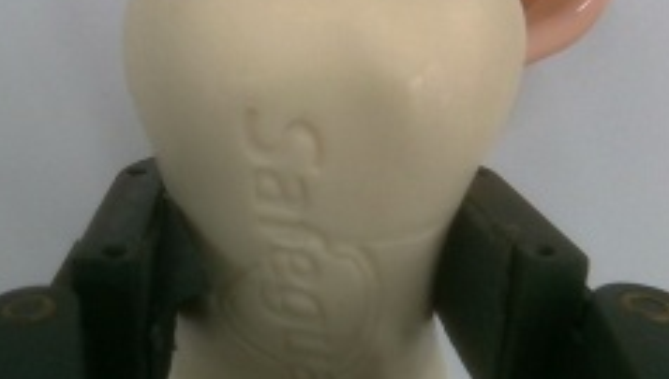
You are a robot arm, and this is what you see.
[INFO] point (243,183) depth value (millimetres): 75
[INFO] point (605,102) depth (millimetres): 201
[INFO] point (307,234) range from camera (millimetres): 78
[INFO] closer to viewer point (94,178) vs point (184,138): point (184,138)
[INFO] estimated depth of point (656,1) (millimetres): 198
